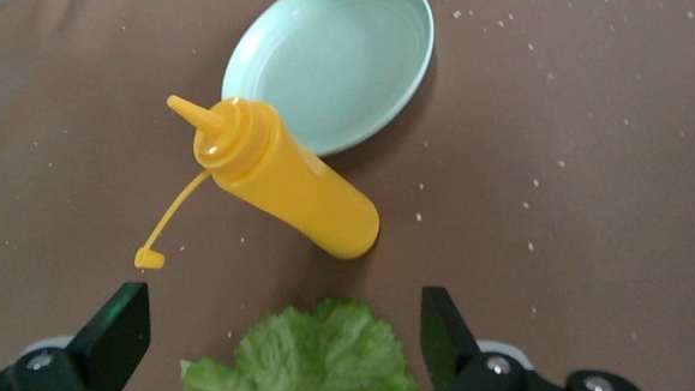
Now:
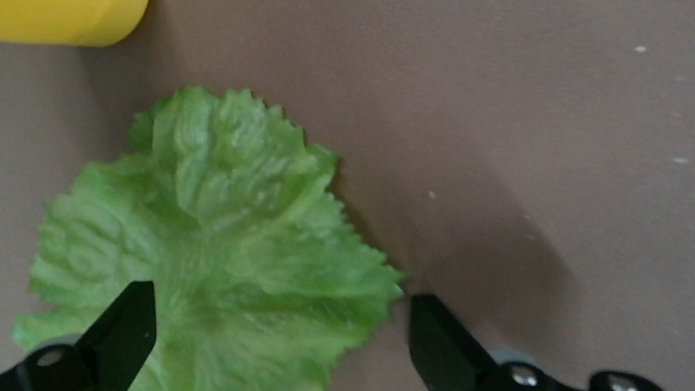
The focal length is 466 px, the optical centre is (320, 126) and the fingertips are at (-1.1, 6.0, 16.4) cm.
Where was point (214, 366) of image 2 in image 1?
out of view
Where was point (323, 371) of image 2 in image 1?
out of view
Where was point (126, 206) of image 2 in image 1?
[294, 340]
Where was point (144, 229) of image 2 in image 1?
[297, 358]
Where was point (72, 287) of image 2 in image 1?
[254, 364]
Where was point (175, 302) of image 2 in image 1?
out of view
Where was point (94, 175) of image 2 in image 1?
[290, 314]
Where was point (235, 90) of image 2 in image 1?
[384, 321]
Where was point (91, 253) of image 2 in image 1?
[271, 354]
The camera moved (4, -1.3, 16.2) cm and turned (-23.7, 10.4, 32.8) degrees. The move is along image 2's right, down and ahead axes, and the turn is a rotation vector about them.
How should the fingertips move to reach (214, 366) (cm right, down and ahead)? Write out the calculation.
In image 1: out of view, so can't triangulate
Depth by eye ≈ 15.8 cm
Right of the camera = (x - centre x) * depth / focal length = (214 - 320) * 15.8 / 466 = -3.6 cm
Down from the camera = (y - centre y) * depth / focal length = (366 - 126) * 15.8 / 466 = 8.1 cm
Offset = (right, down, depth) - fingertips = (-3.6, 8.1, 15.8) - (-1.1, 6.0, 16.4) = (-2.5, 2.1, -0.6) cm
If I closed now, would that point be between the fingertips? no
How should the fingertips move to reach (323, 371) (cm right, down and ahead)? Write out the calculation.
In image 1: out of view, so can't triangulate
Depth by eye ≈ 14.7 cm
Right of the camera = (x - centre x) * depth / focal length = (323 - 320) * 14.7 / 466 = 0.1 cm
Down from the camera = (y - centre y) * depth / focal length = (371 - 126) * 14.7 / 466 = 7.7 cm
Offset = (right, down, depth) - fingertips = (0.1, 7.7, 14.7) - (-1.1, 6.0, 16.4) = (1.2, 1.7, -1.7) cm
If I closed now, would that point be between the fingertips? maybe
